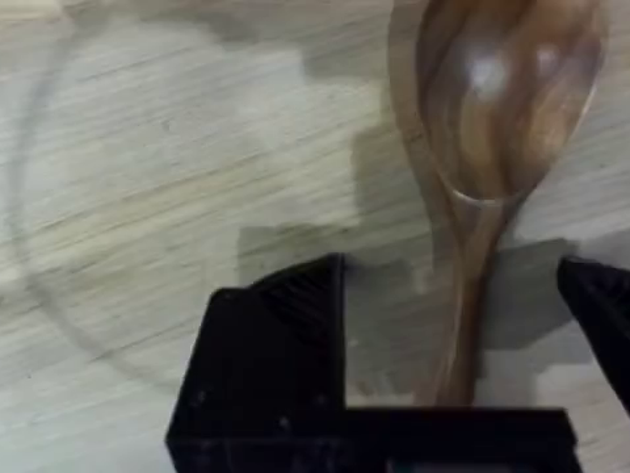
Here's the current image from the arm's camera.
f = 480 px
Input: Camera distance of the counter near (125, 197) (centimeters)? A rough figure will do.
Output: About 20cm
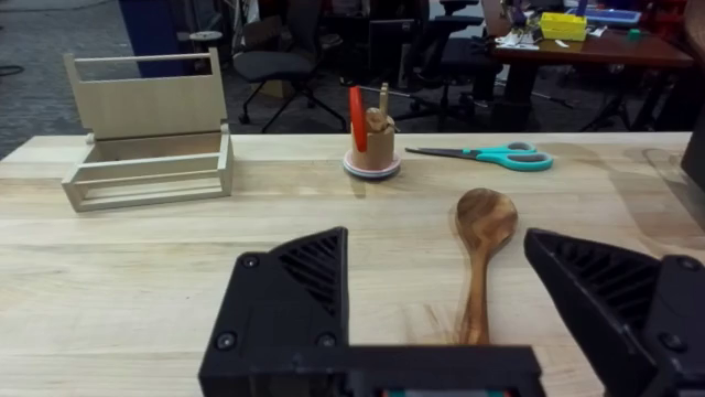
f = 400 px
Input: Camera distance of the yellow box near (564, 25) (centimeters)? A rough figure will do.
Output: About 161cm
